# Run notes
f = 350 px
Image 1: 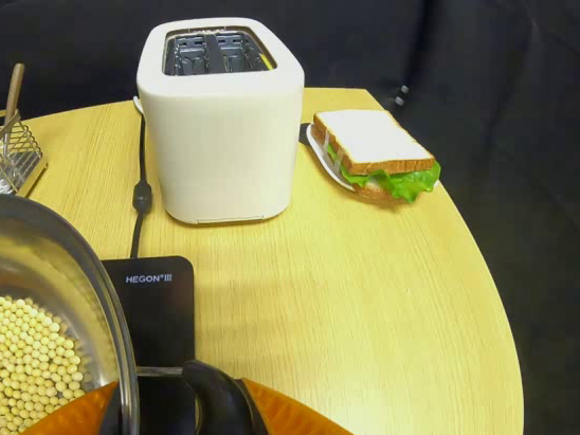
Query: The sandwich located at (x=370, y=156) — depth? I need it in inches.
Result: 12.7 in
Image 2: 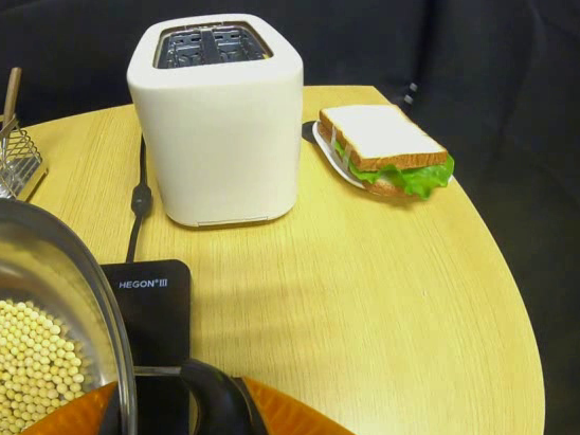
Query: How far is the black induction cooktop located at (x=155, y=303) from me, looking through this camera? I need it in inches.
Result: 7.7 in
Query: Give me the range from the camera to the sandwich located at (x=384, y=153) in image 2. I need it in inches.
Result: 11.8 in
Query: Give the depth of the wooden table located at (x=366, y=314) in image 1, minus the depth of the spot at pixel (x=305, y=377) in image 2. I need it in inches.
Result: 2.2 in
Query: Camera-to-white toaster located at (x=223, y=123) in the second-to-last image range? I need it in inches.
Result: 8.4 in
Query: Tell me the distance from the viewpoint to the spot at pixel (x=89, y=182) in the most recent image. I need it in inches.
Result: 13.7 in
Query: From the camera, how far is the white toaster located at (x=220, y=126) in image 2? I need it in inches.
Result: 8.1 in
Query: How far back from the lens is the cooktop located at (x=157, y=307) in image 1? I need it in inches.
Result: 8.0 in
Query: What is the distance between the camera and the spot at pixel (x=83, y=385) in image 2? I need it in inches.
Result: 5.5 in
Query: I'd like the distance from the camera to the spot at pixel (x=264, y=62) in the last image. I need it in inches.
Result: 7.4 in
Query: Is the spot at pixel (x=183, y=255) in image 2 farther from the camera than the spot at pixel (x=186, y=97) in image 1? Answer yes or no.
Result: yes
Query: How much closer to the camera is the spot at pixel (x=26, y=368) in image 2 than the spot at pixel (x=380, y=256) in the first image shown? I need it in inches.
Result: 6.8 in
